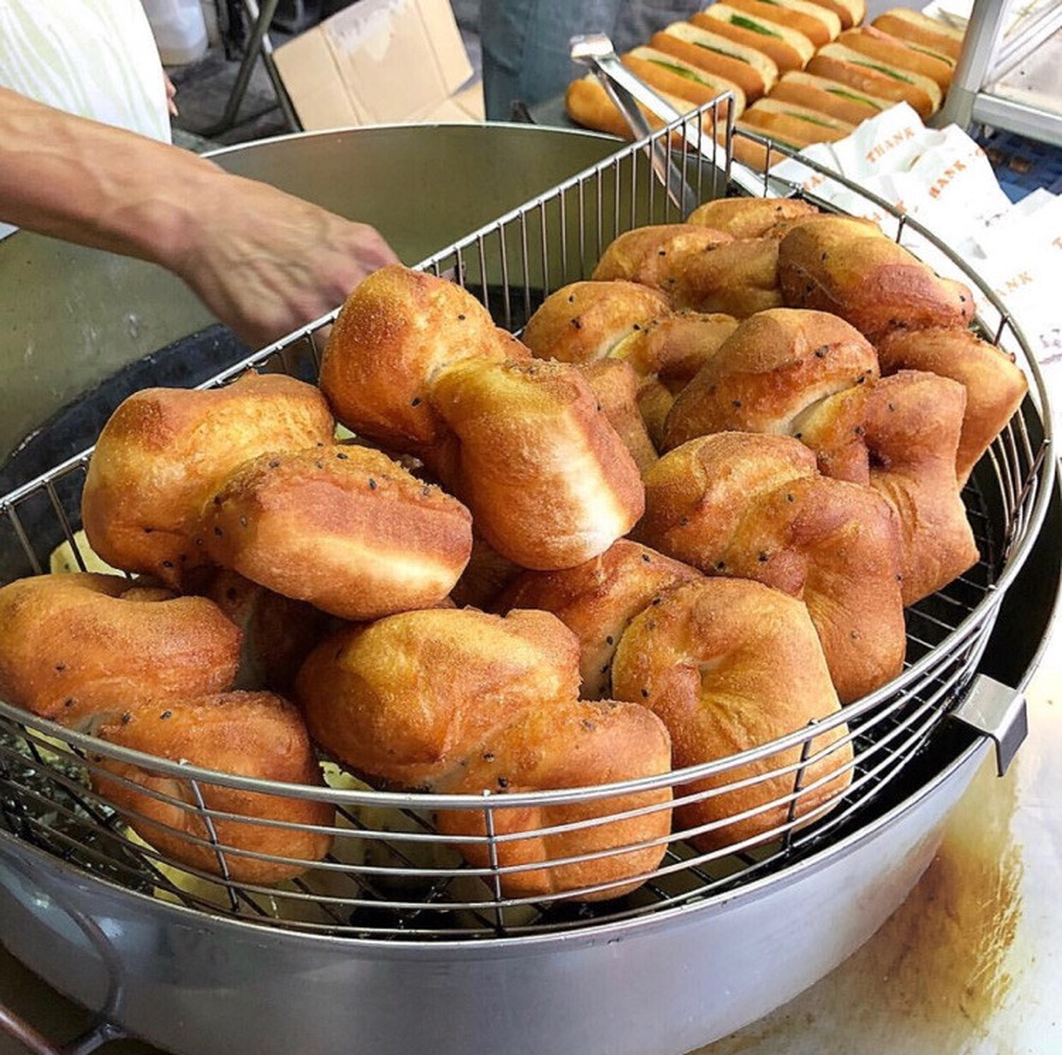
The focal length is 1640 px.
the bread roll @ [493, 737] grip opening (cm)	8.9
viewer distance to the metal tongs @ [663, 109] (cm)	97.9
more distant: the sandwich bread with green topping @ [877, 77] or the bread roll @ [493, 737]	sandwich bread with green topping
